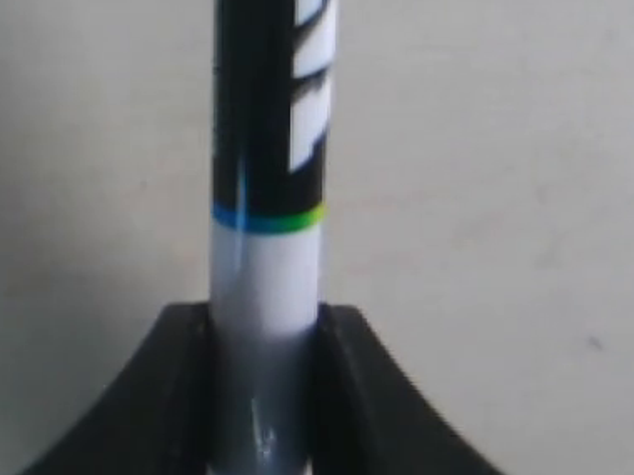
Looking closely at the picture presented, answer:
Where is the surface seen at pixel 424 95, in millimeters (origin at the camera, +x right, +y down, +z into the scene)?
(18, -23, 134)

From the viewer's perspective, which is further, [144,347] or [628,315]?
[628,315]

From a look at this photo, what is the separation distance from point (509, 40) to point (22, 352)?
0.305ft

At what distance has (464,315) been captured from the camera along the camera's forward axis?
0.15 meters

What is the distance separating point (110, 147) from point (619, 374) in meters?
0.10

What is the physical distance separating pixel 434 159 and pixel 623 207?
3.6 centimetres

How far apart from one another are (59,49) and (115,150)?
0.057 ft

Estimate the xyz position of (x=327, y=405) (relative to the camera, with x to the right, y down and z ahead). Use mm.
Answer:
(1, 20, 100)

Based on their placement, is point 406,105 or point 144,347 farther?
point 406,105

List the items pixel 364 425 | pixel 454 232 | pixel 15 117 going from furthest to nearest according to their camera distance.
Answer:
1. pixel 454 232
2. pixel 15 117
3. pixel 364 425

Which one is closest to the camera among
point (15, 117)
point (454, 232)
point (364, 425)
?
point (364, 425)

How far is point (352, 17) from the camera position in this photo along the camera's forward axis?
0.13 metres

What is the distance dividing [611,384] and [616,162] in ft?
0.14

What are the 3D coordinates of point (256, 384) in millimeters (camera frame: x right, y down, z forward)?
(-7, 18, 102)

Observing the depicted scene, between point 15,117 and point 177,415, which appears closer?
point 177,415

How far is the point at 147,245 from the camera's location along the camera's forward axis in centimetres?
12.9

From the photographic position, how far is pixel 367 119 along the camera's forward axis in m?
0.13

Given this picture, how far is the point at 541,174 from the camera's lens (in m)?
0.14

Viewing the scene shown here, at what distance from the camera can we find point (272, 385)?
4.04 inches

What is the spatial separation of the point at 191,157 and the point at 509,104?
0.176 ft

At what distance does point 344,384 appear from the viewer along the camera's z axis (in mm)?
95

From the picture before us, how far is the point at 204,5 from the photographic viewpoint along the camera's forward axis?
0.12 m

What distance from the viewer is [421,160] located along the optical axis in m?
0.14
